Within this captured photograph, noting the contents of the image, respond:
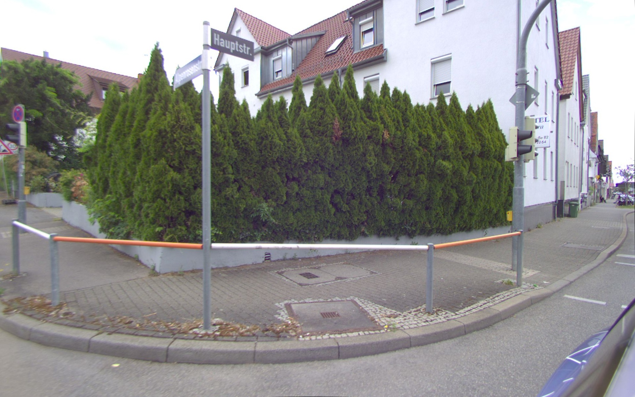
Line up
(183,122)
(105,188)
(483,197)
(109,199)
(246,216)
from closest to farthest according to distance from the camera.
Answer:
(183,122) → (246,216) → (109,199) → (105,188) → (483,197)

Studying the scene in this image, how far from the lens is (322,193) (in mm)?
6543

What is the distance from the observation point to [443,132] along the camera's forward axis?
8252 millimetres

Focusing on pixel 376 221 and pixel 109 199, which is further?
pixel 376 221

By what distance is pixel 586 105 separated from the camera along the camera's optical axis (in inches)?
1134

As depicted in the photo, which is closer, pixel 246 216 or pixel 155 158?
pixel 155 158

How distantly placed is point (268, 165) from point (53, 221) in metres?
8.56

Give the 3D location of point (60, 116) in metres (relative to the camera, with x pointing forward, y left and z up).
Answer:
(17.65, 13.62, 4.02)

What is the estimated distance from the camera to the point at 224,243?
18.5 feet

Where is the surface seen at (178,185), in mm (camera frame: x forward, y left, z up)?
(5072, 2079, 135)

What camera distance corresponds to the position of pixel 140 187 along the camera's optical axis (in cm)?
529

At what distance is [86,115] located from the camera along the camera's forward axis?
266 inches

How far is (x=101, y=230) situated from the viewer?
6154mm

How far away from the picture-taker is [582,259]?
7.67 metres

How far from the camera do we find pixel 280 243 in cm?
629

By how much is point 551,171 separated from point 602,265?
10.4 metres

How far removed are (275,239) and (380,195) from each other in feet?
8.81

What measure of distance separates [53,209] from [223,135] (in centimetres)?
1217

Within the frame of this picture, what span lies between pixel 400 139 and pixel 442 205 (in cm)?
222

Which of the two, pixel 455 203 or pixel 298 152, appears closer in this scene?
pixel 298 152

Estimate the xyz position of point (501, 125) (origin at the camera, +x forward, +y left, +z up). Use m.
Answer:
(10.10, -5.78, 2.05)

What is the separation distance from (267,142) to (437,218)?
4.97m

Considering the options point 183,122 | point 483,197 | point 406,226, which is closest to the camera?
point 183,122
